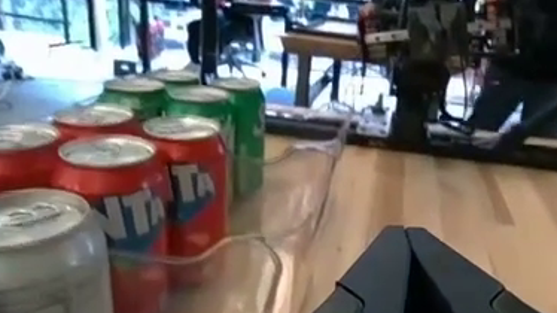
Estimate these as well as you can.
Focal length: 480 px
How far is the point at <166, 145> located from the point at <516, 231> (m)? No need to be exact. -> 0.33 meters
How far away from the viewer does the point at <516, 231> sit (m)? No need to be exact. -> 0.44 meters
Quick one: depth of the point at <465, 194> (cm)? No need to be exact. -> 52 centimeters
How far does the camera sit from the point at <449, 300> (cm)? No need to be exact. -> 7 centimeters
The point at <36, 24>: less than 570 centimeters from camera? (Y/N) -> Y
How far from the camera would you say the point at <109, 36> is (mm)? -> 3662 millimeters
